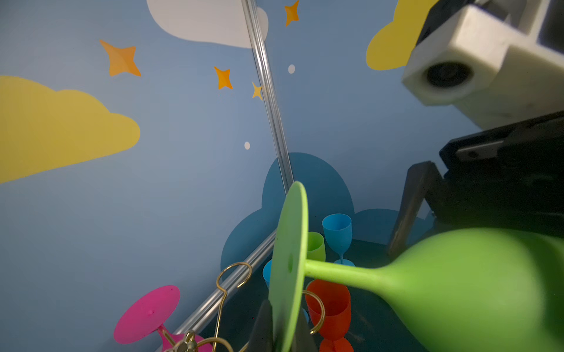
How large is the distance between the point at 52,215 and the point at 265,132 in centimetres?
58.7

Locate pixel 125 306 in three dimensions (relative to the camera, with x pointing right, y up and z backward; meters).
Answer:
(-0.325, -0.219, -0.422)

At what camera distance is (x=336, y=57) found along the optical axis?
1.893 feet

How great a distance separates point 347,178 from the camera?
0.716 m

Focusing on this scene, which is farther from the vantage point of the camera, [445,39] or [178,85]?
[178,85]

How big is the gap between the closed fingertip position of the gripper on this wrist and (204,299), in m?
0.573

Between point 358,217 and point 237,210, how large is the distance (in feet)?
1.495

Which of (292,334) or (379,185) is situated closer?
(292,334)

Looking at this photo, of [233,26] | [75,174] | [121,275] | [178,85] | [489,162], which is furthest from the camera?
[233,26]

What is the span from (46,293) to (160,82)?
42.4cm

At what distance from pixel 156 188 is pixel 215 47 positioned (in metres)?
0.399

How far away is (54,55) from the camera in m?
0.321

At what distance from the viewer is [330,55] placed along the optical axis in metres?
0.581

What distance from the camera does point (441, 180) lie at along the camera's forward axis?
152 millimetres

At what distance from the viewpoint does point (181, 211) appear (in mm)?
505

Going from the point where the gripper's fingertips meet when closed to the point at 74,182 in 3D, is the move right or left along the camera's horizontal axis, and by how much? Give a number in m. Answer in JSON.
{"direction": "left", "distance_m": 0.356}

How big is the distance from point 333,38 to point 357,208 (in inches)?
20.34

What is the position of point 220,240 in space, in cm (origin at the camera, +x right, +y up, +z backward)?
(-17.6, -12.7, -61.1)

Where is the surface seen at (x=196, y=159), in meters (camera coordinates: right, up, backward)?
(-0.219, 0.090, -0.529)

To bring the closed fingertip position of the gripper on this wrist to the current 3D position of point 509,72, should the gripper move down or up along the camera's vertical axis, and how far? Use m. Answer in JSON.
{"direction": "up", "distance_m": 0.105}

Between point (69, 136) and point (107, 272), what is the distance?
0.242m

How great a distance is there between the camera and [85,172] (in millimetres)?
359

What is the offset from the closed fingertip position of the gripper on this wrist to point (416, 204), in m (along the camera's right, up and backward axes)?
(0.104, 0.045, -0.053)

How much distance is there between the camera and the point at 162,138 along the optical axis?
0.459m

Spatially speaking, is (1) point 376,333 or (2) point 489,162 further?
(1) point 376,333

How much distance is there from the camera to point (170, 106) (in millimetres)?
468

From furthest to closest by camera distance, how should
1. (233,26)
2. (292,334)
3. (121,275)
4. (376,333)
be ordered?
(233,26)
(376,333)
(121,275)
(292,334)
